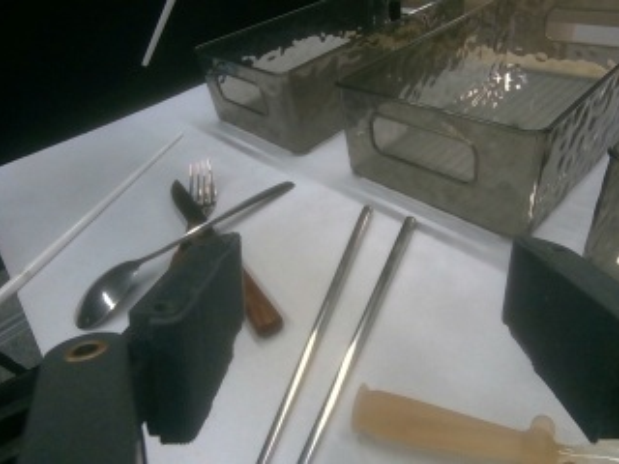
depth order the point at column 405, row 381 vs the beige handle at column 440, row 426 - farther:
point at column 405, row 381
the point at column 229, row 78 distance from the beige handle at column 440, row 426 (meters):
0.349
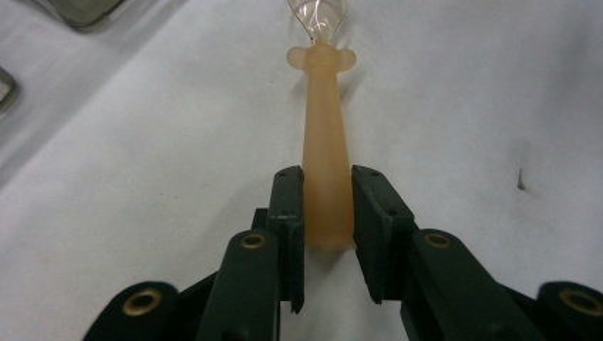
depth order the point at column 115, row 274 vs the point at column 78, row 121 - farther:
point at column 78, row 121
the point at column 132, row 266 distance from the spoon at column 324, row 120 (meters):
0.083
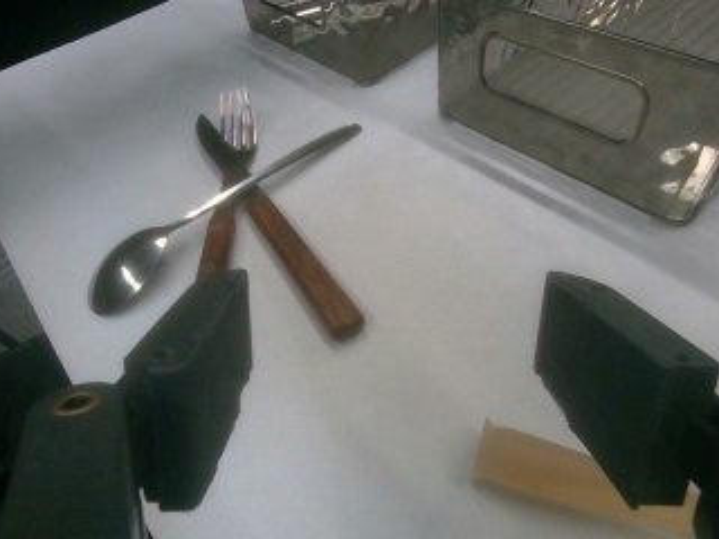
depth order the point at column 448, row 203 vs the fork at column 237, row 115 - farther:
fork at column 237, row 115
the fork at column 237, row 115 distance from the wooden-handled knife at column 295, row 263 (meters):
0.137
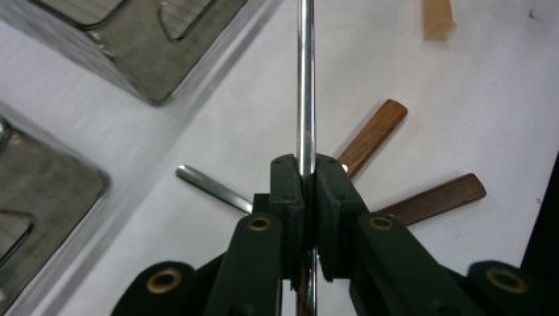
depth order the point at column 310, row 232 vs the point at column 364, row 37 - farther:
point at column 364, row 37
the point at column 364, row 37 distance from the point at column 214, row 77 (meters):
0.118
